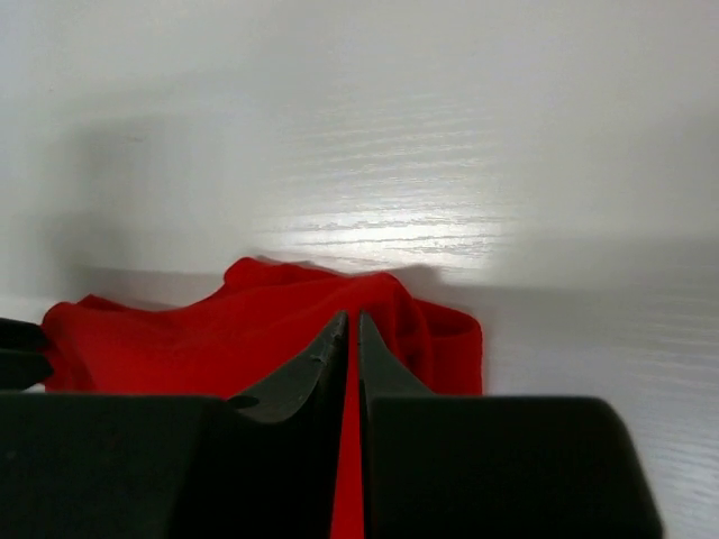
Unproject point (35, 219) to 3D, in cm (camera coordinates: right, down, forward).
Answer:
(-21.6, -3.0, 28.2)

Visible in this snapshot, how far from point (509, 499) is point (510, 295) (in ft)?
0.49

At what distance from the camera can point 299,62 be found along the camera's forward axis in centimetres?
19.7

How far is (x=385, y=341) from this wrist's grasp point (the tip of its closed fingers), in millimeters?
20

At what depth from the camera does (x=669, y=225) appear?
14.9 cm

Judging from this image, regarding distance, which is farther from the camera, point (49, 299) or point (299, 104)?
point (49, 299)

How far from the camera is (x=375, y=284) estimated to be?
0.17 meters

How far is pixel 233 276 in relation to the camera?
216 mm

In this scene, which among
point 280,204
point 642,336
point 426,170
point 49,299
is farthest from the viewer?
point 49,299

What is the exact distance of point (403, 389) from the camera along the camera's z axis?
84mm

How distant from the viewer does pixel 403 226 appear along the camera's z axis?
0.609 feet

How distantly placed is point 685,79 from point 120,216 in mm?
271

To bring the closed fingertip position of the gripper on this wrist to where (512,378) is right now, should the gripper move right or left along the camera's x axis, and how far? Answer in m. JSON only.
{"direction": "right", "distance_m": 0.063}

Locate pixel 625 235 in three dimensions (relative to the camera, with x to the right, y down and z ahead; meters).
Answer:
(0.090, -0.011, 0.154)

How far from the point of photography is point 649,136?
0.15 metres

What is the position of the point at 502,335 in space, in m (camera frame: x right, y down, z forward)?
(0.053, 0.027, 0.174)

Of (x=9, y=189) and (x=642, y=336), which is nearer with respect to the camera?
(x=642, y=336)

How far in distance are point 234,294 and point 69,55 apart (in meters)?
0.18

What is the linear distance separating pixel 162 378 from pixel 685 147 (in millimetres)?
232

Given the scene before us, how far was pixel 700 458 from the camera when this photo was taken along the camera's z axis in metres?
0.15

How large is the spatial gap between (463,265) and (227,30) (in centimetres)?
15.8

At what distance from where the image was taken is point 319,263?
203mm

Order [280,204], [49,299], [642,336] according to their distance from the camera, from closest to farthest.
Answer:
[642,336], [280,204], [49,299]

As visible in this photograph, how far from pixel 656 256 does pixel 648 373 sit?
4.2cm

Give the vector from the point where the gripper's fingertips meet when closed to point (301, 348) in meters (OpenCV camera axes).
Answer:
(-0.022, 0.015, 0.034)

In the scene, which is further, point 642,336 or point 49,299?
point 49,299

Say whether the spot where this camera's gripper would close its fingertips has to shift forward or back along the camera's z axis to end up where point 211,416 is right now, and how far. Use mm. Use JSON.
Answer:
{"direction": "back", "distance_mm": 116}
